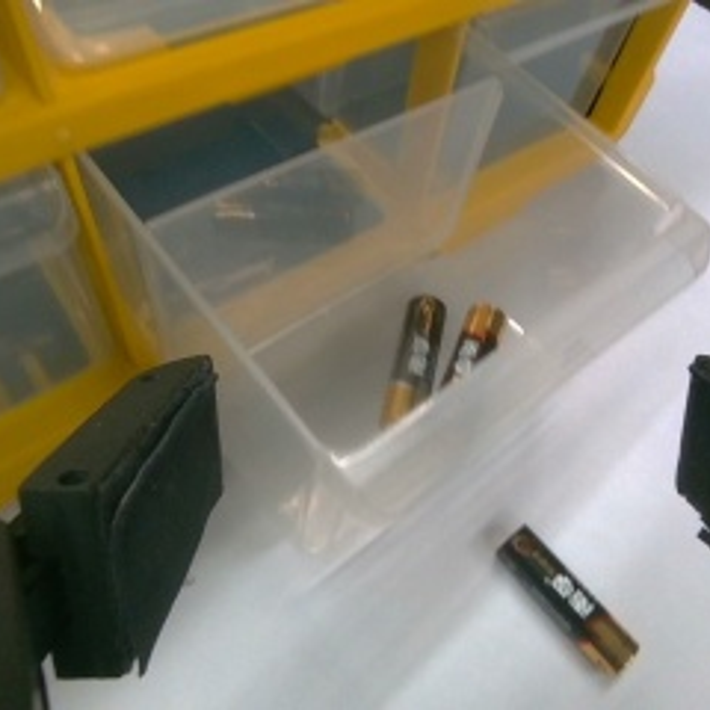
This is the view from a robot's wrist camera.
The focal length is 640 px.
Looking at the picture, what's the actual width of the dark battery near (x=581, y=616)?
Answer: Probably around 1.4 cm.
